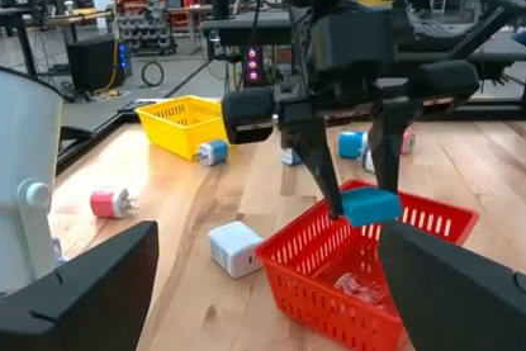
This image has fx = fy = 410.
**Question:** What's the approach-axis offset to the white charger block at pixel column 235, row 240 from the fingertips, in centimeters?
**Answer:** 22.1 cm

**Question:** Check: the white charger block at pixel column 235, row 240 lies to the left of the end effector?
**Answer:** yes

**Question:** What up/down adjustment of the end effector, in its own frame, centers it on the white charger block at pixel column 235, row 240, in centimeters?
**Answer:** 13.2 cm down

